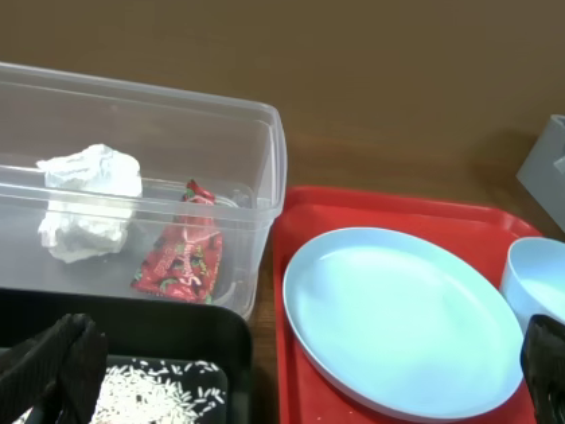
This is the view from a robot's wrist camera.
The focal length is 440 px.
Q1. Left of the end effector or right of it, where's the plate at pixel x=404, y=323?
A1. right

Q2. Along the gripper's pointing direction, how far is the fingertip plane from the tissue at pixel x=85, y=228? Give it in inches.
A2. 7.9 in

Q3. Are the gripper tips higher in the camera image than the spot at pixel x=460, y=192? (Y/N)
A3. N

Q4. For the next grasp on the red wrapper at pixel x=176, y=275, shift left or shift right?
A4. left

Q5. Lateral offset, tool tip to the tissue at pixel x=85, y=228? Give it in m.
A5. 0.168 m to the left

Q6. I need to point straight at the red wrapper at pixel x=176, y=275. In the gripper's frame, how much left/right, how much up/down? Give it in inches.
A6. 4.0 in to the left, then 5.1 in down

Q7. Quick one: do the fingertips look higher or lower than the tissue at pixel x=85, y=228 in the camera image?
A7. lower

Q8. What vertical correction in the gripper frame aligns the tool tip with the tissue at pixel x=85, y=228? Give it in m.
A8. 0.098 m down

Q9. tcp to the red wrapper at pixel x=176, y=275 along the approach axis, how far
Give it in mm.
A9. 186 mm

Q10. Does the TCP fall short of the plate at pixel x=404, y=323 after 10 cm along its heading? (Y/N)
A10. Y

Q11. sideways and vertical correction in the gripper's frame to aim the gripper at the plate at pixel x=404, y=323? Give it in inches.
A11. 2.8 in to the right, then 6.9 in down

